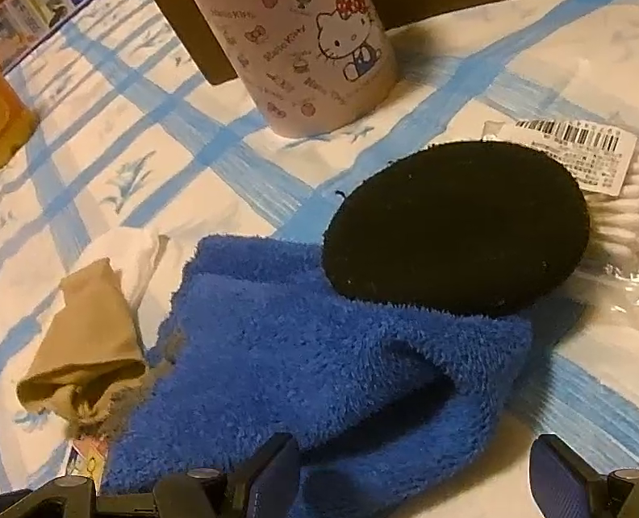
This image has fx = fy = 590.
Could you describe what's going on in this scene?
A gripper is hovering over a table covered with a white and blue patterned cloth. A fluffy blue cloth, a black pad and a tan fabric item lie in front of it. Behind them are a pale pink Hello Kitty container and a clear plastic package with a barcode label.
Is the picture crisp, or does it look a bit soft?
It looks a bit soft and grainy, without much fine detail.
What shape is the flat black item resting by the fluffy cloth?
It is a rounded oval.
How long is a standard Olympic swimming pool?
50 metres
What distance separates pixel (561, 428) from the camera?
162 millimetres
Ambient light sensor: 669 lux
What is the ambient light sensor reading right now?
The ambient light sensor reads 669 lux.
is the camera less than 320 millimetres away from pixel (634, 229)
Yes
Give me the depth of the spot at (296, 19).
272 millimetres
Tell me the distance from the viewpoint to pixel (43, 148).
515 millimetres
